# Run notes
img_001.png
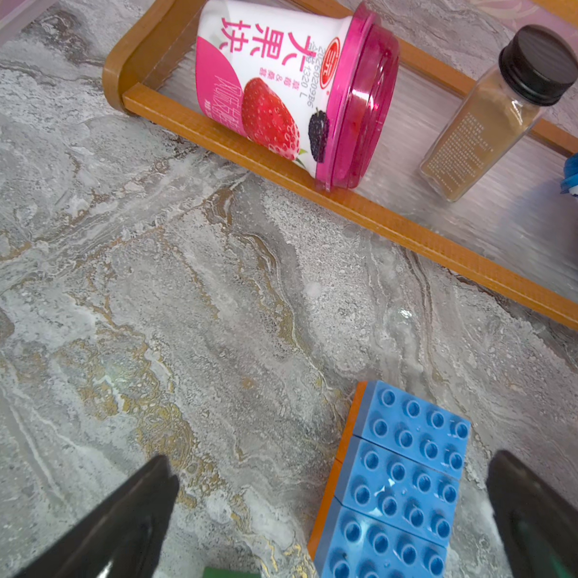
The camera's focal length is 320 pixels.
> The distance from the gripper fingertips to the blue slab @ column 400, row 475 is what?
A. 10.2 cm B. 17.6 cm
A. 10.2 cm
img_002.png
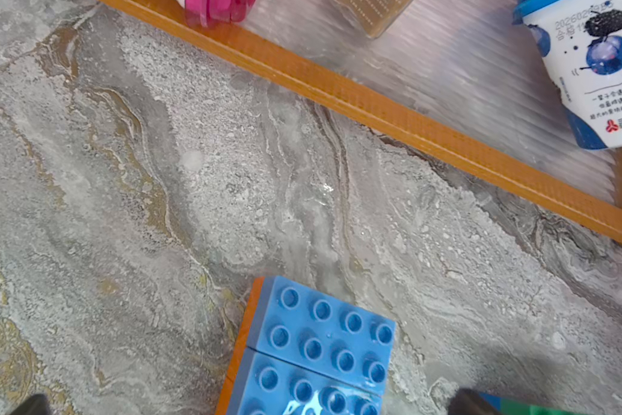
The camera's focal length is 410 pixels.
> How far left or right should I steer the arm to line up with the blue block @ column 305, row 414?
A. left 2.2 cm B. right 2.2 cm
B. right 2.2 cm
